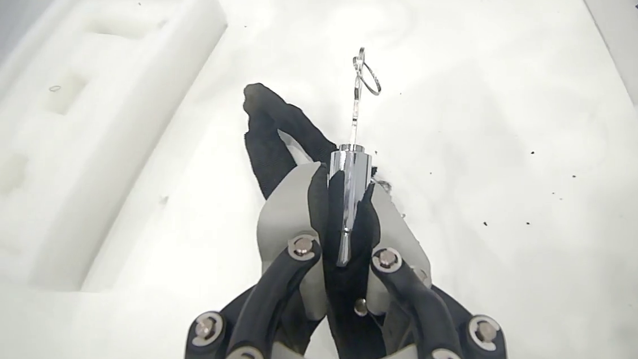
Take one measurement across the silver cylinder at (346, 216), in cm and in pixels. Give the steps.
Actual size ≈ 5.4 cm
Edge pixels: (344, 265), (351, 144)
Apparent size = √((351 - 344)² + (265 - 144)²) = 121 px
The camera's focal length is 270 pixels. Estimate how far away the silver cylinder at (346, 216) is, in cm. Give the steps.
Depth = focal length × actual size / apparent size = 270 × 5.4 / 121 = 12.0 cm
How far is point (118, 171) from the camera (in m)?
0.226
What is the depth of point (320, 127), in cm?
24.1
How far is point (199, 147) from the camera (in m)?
0.246
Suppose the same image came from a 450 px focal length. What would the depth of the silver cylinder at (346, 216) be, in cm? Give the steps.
Depth = focal length × actual size / apparent size = 450 × 5.4 / 121 = 20.1 cm
